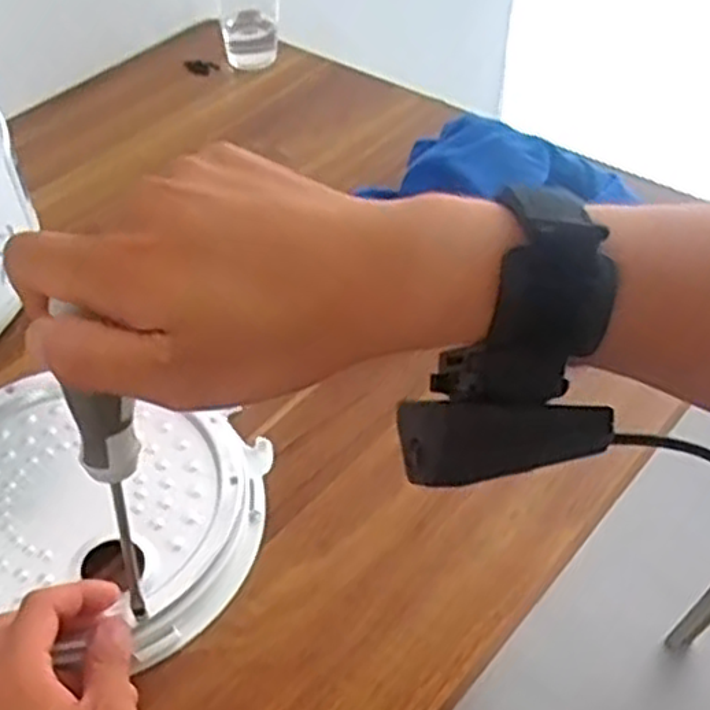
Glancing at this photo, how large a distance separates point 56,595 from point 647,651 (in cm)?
103.2

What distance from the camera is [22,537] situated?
0.440 metres

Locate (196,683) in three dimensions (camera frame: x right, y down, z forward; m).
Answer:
(-0.076, 0.157, 0.397)

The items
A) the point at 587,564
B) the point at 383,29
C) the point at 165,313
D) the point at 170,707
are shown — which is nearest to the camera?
the point at 165,313

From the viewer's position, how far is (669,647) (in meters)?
1.189

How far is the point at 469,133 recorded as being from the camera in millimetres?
636

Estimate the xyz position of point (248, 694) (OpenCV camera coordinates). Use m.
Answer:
(-0.050, 0.160, 0.392)

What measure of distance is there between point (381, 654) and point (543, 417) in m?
0.178

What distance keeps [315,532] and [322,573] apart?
26 mm

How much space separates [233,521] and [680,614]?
3.077 feet

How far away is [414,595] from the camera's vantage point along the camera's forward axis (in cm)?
43.3

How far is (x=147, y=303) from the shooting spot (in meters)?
0.254

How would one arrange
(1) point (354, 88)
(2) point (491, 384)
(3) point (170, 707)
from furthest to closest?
(1) point (354, 88) > (3) point (170, 707) > (2) point (491, 384)

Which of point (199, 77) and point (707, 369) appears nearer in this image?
point (707, 369)

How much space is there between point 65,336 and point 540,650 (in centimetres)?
111.1

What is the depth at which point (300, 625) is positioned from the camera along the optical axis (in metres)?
0.416

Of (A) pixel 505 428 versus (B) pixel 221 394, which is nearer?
(B) pixel 221 394

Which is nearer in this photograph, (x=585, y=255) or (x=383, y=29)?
(x=585, y=255)

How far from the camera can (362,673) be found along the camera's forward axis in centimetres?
39.9

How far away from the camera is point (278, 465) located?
1.605ft

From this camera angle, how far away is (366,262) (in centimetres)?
26.0

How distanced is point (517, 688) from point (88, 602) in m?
0.963

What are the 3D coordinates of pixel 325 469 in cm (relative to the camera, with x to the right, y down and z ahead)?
(-1.7, 6.5, 47.9)
